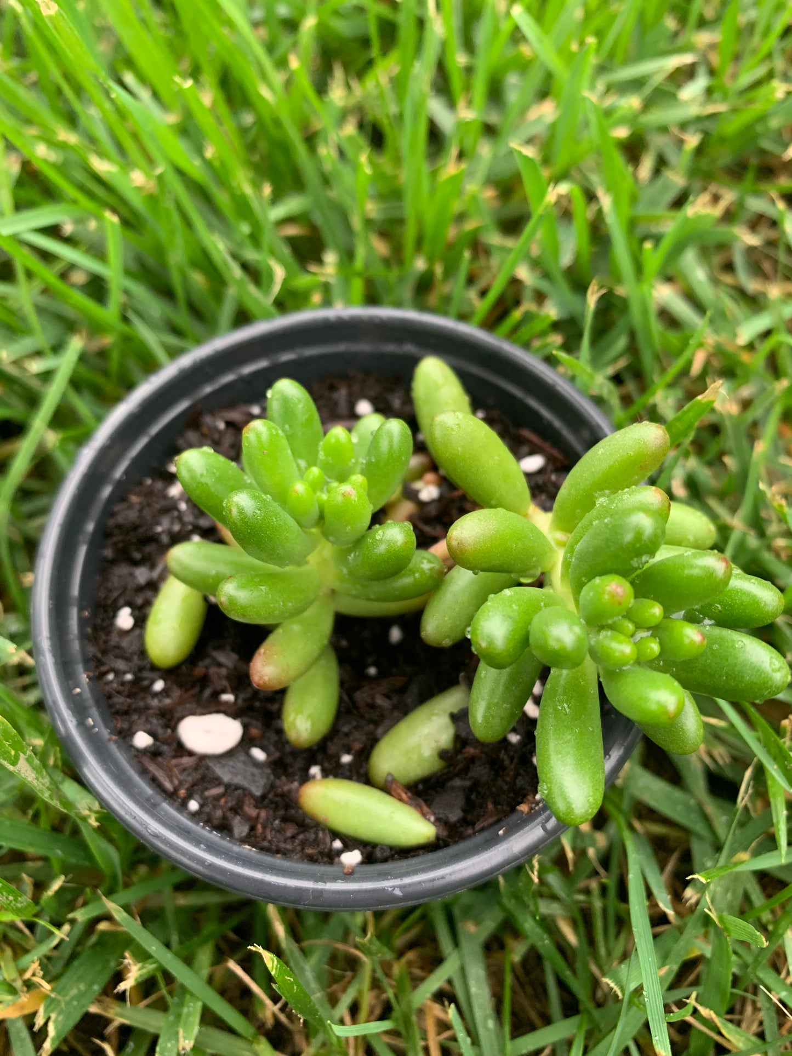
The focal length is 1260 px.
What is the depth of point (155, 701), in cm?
21.5
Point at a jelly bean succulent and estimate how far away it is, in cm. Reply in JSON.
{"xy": [294, 549], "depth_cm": 19.0}
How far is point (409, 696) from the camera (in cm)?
21.6
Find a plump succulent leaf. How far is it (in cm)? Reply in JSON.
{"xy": [570, 746], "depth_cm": 18.0}
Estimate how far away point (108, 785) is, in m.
0.200
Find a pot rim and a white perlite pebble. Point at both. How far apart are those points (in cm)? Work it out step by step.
Pot rim: pixel (175, 823), depth ≈ 20.0 cm
White perlite pebble: pixel (209, 733), depth ≈ 21.2 cm
Gap across the image ≈ 1.3 cm
Depth gap = 21.2 - 20.0 = 1.2 cm
Distance = √(gap across the image² + depth gap²) = √(1.3² + 1.2²) = 1.8 cm
